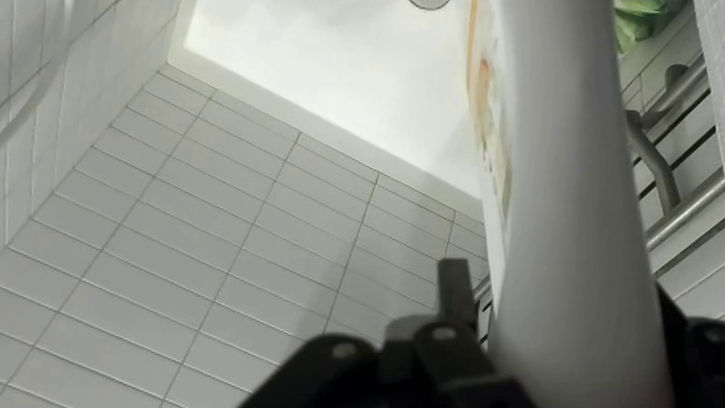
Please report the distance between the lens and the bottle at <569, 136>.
approximately 0.14 m
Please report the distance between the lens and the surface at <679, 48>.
approximately 1.25 m
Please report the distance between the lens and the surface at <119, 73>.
approximately 1.49 m
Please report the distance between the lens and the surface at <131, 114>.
approximately 1.64 m
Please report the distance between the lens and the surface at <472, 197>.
approximately 1.94 m
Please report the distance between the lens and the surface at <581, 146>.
approximately 0.14 m
